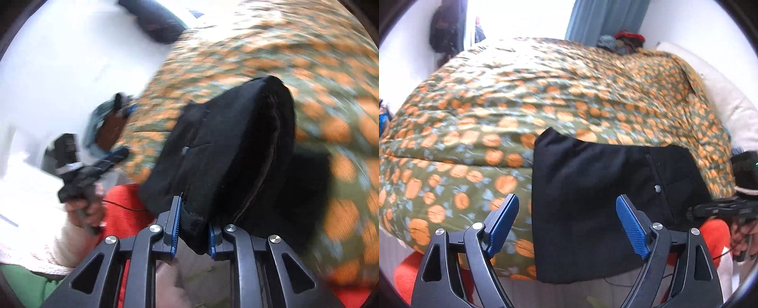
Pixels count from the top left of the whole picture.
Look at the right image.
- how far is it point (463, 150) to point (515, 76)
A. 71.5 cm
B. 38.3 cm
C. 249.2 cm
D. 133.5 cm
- B
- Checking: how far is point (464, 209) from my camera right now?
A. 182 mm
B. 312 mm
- A
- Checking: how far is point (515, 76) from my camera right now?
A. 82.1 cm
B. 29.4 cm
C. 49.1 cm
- C
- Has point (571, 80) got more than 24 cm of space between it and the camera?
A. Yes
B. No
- A
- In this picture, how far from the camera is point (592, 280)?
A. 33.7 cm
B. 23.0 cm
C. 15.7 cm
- C
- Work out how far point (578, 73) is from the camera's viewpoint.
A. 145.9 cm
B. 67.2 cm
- B
